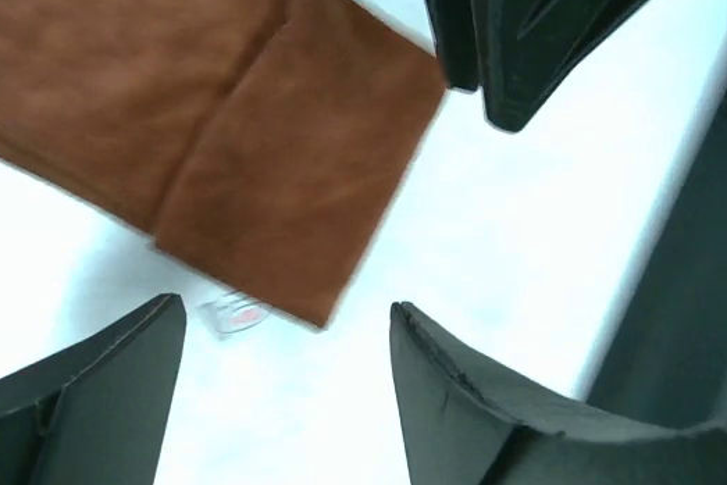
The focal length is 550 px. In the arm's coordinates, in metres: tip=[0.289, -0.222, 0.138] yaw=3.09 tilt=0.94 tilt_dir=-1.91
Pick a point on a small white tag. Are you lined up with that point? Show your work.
Small white tag: pixel (234, 314)
Going straight down, the gripper lands at: (203, 283)
Gap right in the image ≈ 0.016 m
Gap up in the image ≈ -0.016 m
Image right, in the arm's axes = (cos(yaw), sin(yaw)) = (cos(3.09), sin(3.09)) = (-0.999, 0.052)
Image up, in the arm's axes = (-sin(yaw), cos(yaw)) = (-0.052, -0.999)
Move = gap right × image right + gap up × image up = 0.016 × (-0.999, 0.052) + (-0.016) × (-0.052, -0.999) = (-0.015, 0.017) m
Goal = tip + move = (0.289, -0.222) + (-0.015, 0.017) = (0.274, -0.205) m
Distance to move = √((-0.015)² + 0.017²) = 0.023 m
Lined up (within 0.02 m)? 0.023 ≥ 0.02, so no
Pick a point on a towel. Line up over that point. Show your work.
Towel: pixel (280, 174)
Going straight down, the gripper lands at: (203, 283)
Gap right in the image ≈ 0.037 m
Gap up in the image ≈ 0.054 m
Image right, in the arm's axes = (cos(yaw), sin(yaw)) = (cos(3.09), sin(3.09)) = (-0.999, 0.052)
Image up, in the arm's axes = (-sin(yaw), cos(yaw)) = (-0.052, -0.999)
Move = gap right × image right + gap up × image up = 0.037 × (-0.999, 0.052) + 0.054 × (-0.052, -0.999) = (-0.040, -0.052) m
Goal = tip + move = (0.289, -0.222) + (-0.040, -0.052) = (0.249, -0.274) m
Distance to move = √((-0.040)² + (-0.052)²) = 0.066 m
Lined up before the move (within 0.02 m)? 0.066 ≥ 0.02, so no
